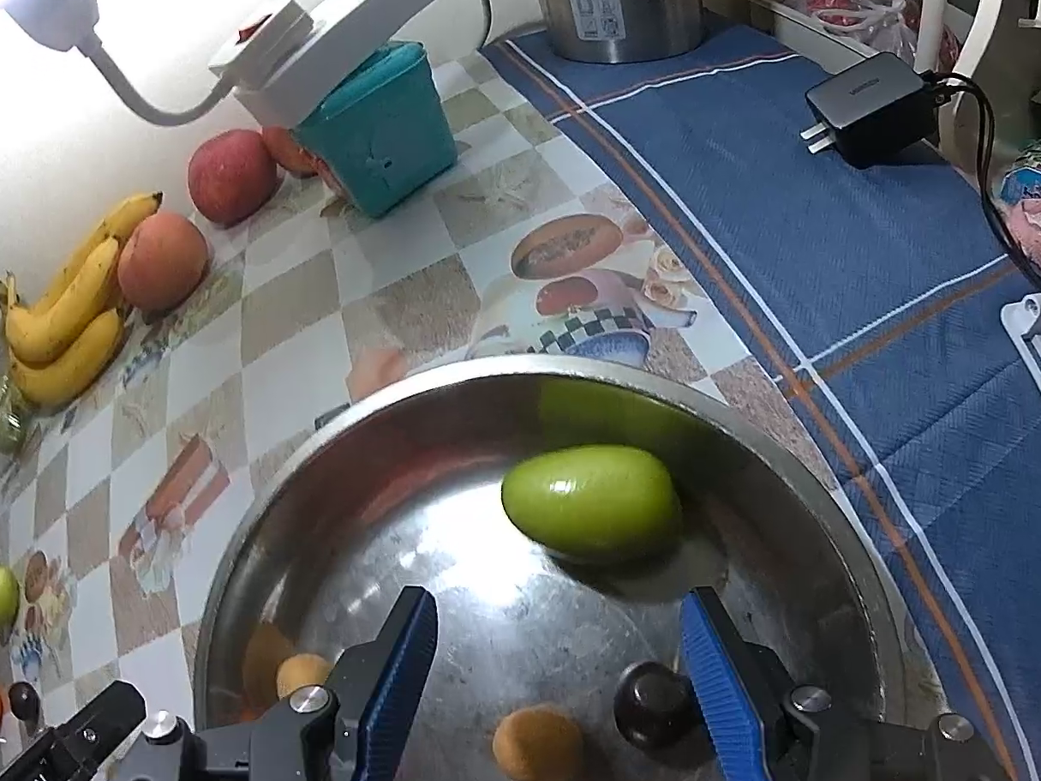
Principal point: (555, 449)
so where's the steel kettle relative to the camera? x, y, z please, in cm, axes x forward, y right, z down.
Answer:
[27.0, 5.8, -32.0]
